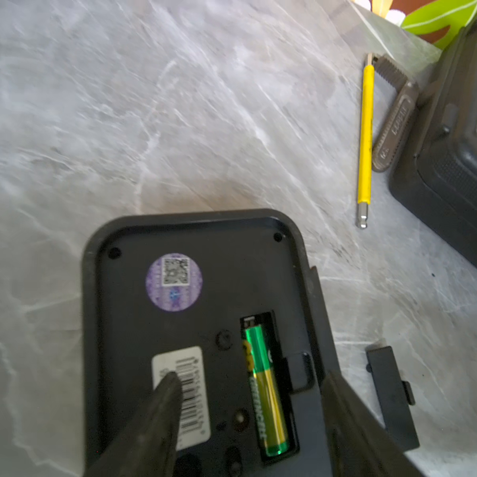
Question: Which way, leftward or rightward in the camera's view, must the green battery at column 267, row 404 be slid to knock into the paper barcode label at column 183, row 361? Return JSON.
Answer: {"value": "leftward"}

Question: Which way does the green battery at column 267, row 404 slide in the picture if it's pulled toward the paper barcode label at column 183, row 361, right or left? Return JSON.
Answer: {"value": "left"}

